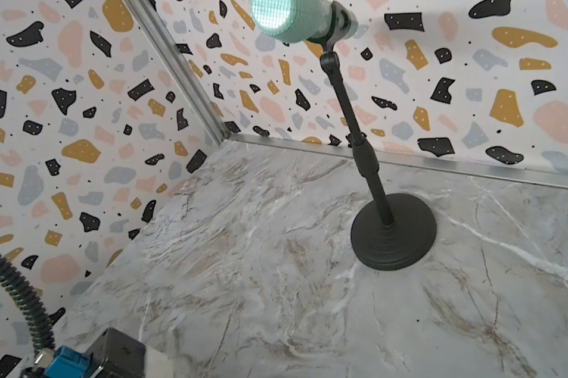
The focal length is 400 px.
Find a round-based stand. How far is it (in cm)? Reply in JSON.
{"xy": [390, 247], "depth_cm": 51.0}
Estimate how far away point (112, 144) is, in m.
0.80
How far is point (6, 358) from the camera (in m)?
0.70
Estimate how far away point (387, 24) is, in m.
0.54
